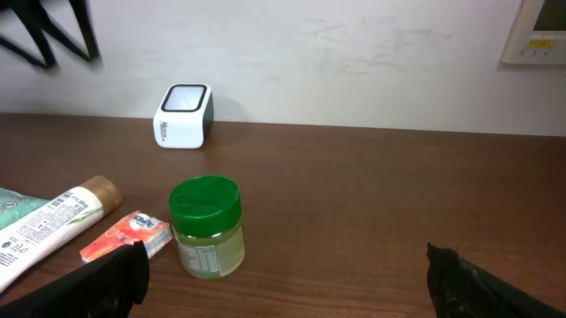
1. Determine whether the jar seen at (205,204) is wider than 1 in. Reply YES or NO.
YES
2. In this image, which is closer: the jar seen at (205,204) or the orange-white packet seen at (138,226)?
the jar
